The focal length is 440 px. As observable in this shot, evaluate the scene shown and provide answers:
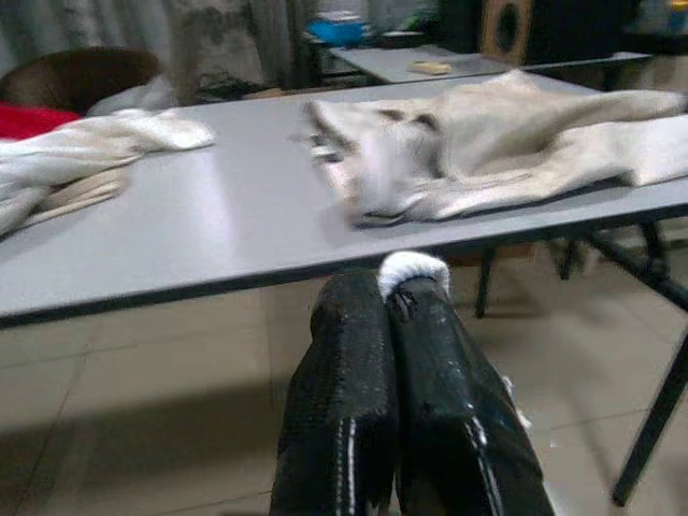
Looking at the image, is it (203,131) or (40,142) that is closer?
(40,142)

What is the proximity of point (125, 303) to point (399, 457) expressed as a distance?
0.338 m

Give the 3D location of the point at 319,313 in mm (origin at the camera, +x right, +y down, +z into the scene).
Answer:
(-5, 10, 82)

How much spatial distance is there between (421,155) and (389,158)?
42mm

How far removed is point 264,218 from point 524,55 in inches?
35.24

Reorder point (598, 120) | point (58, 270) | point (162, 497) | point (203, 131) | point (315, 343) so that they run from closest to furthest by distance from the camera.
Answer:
point (315, 343)
point (58, 270)
point (598, 120)
point (203, 131)
point (162, 497)

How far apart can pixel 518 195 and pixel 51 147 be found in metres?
0.492

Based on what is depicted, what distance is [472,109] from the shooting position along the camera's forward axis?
0.484m

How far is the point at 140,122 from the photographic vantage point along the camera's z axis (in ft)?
2.147

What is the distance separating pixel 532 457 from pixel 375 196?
344 millimetres

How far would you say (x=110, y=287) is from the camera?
35.4 cm

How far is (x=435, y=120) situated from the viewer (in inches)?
17.85

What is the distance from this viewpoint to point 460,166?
0.467 metres

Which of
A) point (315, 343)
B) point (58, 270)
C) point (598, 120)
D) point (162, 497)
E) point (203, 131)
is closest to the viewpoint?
point (315, 343)

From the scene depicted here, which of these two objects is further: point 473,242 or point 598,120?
point 598,120

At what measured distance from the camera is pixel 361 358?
0.064 meters

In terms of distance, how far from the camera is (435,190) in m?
0.418

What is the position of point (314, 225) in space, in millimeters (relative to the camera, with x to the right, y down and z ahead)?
(-32, -36, 433)

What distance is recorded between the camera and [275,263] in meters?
0.374

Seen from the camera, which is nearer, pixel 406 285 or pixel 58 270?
pixel 406 285

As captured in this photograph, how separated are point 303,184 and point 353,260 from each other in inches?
7.21

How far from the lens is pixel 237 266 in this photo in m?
0.373

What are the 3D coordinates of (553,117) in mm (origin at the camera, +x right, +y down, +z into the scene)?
(242, -169, 509)
